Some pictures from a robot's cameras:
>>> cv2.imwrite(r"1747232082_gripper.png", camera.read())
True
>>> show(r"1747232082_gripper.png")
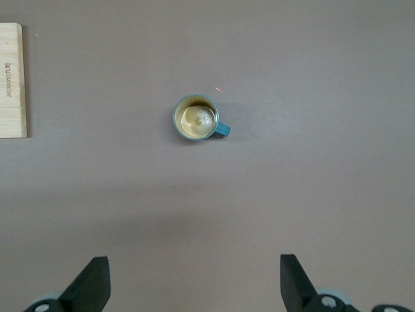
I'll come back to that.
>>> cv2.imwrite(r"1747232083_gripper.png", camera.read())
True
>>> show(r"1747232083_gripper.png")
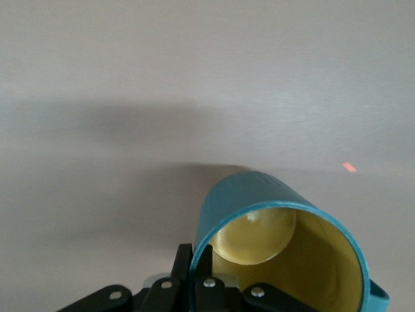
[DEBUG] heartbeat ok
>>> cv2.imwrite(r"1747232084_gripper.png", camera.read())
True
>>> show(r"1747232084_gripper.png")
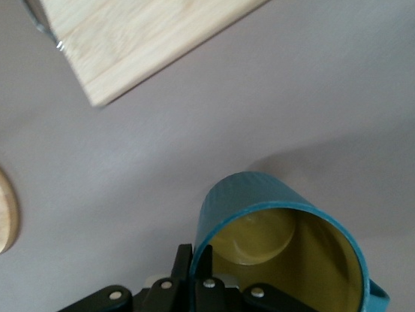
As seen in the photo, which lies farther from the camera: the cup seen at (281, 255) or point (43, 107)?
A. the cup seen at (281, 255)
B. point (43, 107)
B. point (43, 107)
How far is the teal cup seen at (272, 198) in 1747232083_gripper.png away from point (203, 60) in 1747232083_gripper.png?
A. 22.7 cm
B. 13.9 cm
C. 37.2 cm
B. 13.9 cm
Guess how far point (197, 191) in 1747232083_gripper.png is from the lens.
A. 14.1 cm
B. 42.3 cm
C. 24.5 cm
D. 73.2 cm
C. 24.5 cm
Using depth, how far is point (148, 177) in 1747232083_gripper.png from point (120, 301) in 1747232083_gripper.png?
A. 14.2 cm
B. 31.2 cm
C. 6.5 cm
A. 14.2 cm
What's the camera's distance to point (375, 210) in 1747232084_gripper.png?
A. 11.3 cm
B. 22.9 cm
B. 22.9 cm
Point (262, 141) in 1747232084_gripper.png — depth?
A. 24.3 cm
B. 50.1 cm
A. 24.3 cm
